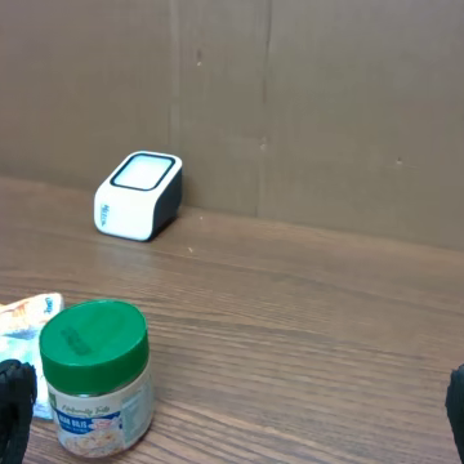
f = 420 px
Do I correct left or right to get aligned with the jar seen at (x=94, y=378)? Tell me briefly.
My answer: left.
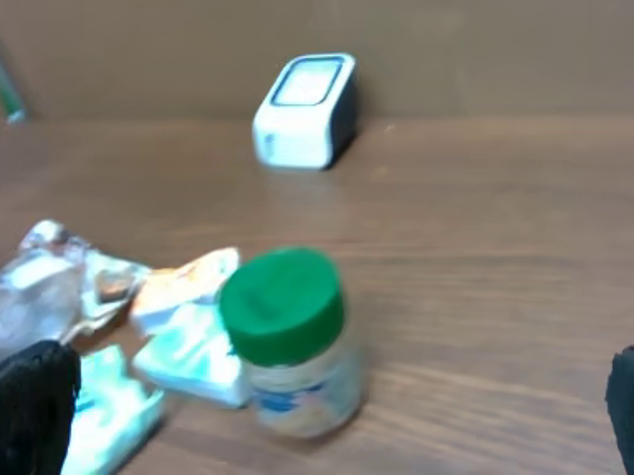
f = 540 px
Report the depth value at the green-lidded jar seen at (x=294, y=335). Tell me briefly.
Roughly 25.1 centimetres.
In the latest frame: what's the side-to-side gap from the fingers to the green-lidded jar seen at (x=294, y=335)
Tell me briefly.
Should be 2.9 centimetres to the left.
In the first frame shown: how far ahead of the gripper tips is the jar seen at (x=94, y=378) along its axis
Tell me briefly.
Roughly 11.0 centimetres ahead of the tips.
